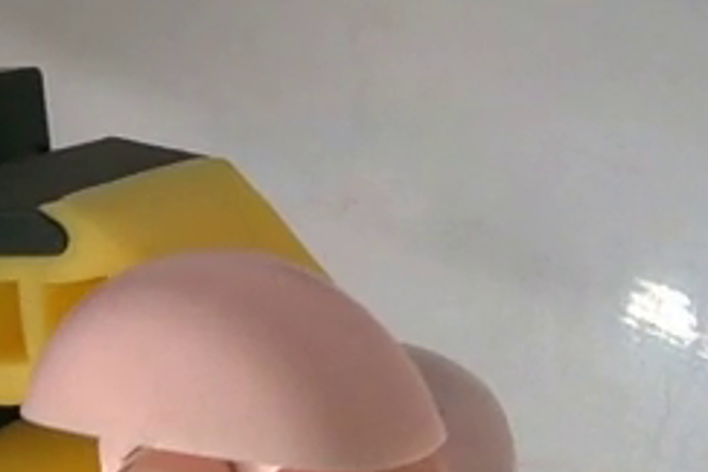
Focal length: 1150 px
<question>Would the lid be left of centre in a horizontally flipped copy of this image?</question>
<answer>No</answer>
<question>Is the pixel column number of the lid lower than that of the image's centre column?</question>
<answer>Yes</answer>
